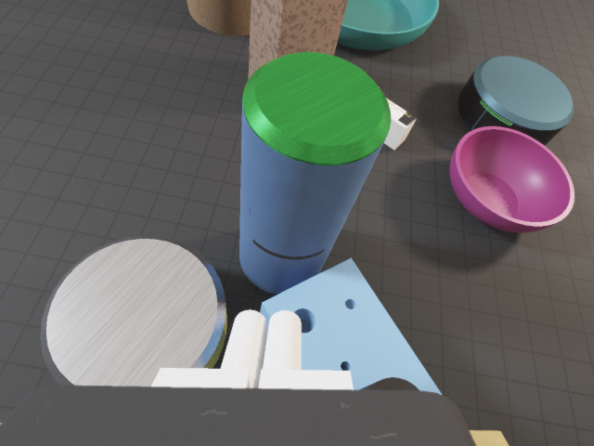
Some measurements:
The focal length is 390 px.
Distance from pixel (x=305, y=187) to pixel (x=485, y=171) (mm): 227 mm
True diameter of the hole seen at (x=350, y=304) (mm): 5 mm
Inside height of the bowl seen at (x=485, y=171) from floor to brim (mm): 29 mm
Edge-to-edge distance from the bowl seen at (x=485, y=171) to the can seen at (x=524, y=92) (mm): 8 mm
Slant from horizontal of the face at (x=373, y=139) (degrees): 44°
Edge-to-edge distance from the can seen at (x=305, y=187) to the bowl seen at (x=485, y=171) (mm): 101 mm
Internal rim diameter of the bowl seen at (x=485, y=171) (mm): 80 mm
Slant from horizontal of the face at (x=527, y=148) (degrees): 80°
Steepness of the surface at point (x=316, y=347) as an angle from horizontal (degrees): 0°
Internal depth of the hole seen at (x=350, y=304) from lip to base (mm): 4 mm
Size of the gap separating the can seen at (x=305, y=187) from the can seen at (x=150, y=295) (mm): 18 mm
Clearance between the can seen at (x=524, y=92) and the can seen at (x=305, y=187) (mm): 175 mm
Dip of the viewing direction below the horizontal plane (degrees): 59°
